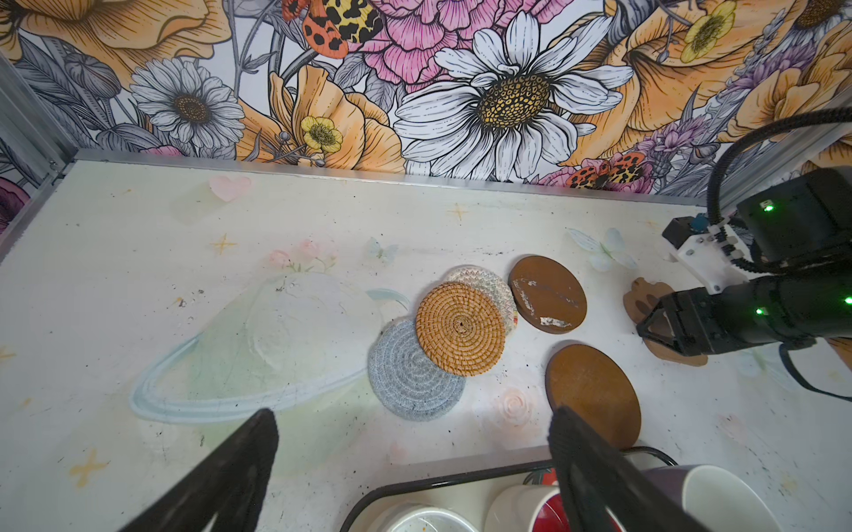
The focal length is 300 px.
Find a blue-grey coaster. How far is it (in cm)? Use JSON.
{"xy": [415, 389], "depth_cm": 31.6}
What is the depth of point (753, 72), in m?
0.450
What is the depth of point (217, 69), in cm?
37.5
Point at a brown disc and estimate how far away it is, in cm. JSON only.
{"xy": [548, 292], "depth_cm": 41.1}
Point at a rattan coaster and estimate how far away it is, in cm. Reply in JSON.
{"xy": [459, 320], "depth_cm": 36.1}
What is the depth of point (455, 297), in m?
0.376
